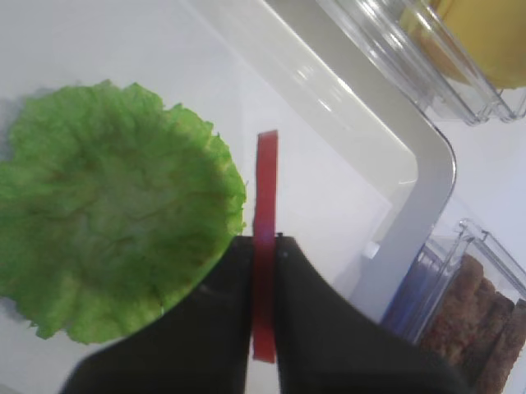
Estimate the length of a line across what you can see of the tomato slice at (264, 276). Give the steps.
Real size ≈ 6.9 cm
Endpoints: (263, 360), (266, 132)
Size in the image = √((266 − 263)² + (360 − 132)²) = 228 px
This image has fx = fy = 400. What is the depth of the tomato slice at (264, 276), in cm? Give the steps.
Depth = focal length × real size ÷ size in the image = 400 × 6.9 ÷ 228 = 12.1 cm
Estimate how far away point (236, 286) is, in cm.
8.7
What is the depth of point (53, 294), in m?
0.176
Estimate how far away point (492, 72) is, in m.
0.244
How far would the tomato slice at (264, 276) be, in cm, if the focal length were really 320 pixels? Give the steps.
Depth = focal length × real size ÷ size in the image = 320 × 6.9 ÷ 228 = 9.7 cm
